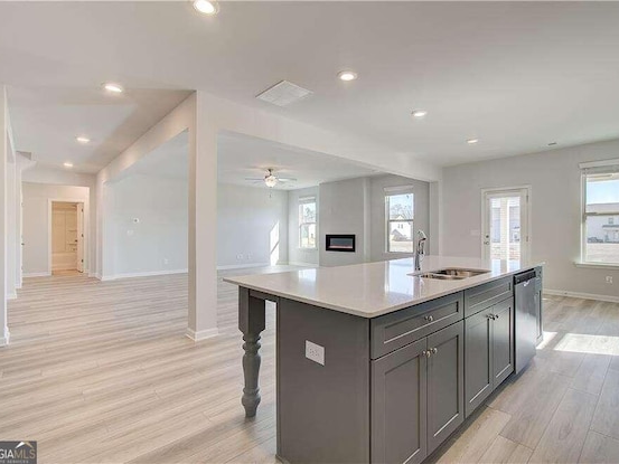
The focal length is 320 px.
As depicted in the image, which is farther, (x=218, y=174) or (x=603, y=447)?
(x=218, y=174)

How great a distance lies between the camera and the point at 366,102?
3.69 m

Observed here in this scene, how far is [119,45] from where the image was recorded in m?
2.64

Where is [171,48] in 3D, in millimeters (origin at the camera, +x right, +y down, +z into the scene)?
(-1117, -1499, 2668)

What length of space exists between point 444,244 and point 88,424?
274 inches

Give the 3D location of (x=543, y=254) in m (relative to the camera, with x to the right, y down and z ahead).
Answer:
(4.39, 0.42, 5.76)

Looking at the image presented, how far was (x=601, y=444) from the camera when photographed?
1693mm

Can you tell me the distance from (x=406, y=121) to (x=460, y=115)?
68cm

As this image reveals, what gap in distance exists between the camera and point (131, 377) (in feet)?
8.63

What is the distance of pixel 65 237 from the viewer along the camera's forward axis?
10954 mm

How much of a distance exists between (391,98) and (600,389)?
3239 millimetres

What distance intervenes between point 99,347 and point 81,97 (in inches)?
108

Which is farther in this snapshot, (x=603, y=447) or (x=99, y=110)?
(x=99, y=110)

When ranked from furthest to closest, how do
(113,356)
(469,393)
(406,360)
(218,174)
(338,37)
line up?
(218,174)
(113,356)
(338,37)
(469,393)
(406,360)

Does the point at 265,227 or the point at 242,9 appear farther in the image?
the point at 265,227

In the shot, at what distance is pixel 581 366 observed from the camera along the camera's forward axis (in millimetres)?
2666

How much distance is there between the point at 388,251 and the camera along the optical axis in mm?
8438

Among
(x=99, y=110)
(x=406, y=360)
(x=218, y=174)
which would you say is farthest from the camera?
(x=218, y=174)

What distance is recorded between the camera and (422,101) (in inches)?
142

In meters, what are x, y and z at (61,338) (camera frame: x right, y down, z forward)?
(-2.69, 1.15, 3.61)

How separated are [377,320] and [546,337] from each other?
3.29 metres

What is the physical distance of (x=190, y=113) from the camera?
3.58 m

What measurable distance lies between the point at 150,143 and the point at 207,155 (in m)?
1.84
